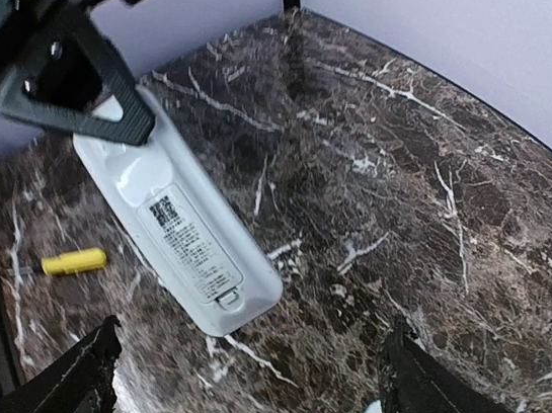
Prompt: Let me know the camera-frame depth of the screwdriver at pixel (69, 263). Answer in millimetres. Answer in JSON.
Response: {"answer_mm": 349}

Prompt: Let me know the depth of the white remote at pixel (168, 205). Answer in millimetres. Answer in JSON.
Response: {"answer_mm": 157}

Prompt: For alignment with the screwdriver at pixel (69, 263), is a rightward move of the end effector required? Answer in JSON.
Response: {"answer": false}

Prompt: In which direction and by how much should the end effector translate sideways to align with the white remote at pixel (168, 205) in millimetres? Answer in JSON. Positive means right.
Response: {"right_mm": -36}

